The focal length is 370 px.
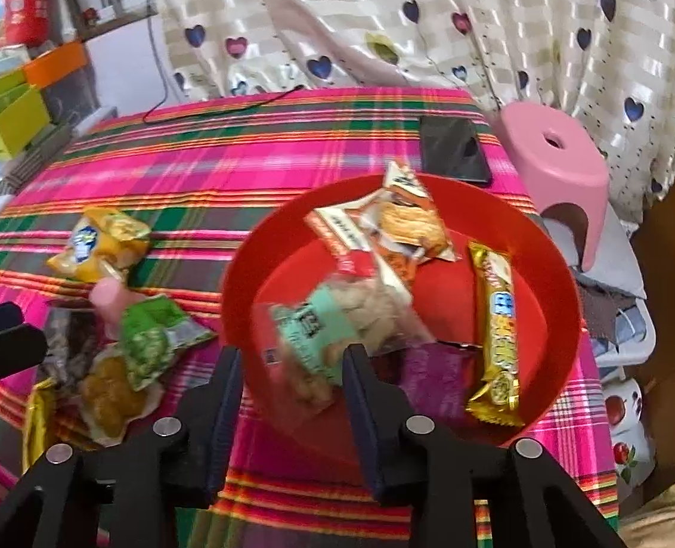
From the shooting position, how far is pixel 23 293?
0.288 m

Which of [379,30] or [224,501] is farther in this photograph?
[379,30]

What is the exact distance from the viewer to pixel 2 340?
10.2 cm

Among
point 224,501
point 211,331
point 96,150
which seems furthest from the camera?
point 96,150

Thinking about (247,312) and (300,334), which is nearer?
(300,334)

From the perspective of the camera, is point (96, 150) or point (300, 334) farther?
point (96, 150)

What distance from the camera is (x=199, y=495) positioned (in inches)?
2.42

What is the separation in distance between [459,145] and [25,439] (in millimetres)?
497

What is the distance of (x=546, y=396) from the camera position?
0.161 metres

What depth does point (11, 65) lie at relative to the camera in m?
0.462

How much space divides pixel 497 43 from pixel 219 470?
78.0 cm

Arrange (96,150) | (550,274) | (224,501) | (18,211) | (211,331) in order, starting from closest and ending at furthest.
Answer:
(224,501) < (550,274) < (211,331) < (18,211) < (96,150)

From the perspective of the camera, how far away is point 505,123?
553 millimetres

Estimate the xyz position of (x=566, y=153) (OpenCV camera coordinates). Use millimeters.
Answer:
(387, -191, 499)

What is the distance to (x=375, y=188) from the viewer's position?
282 mm

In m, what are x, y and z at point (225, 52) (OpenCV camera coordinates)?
(-0.212, -0.442, 0.610)

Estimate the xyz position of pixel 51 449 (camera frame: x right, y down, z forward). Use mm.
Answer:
(-62, 41, 56)

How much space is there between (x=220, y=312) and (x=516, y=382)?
0.563 feet

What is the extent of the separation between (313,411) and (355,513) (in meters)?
0.064

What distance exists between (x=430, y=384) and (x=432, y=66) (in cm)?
63.4

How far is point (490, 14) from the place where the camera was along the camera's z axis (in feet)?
1.742

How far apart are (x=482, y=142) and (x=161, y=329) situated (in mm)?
406

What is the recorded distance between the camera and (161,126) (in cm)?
54.7
